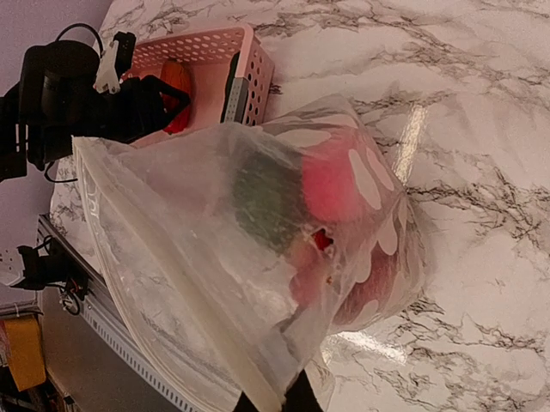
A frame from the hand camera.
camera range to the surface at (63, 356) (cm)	61
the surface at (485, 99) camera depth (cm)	24
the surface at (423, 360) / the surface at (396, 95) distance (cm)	29
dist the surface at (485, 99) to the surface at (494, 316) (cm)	22
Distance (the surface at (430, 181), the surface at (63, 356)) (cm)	92
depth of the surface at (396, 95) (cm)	28
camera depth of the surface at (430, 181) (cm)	27
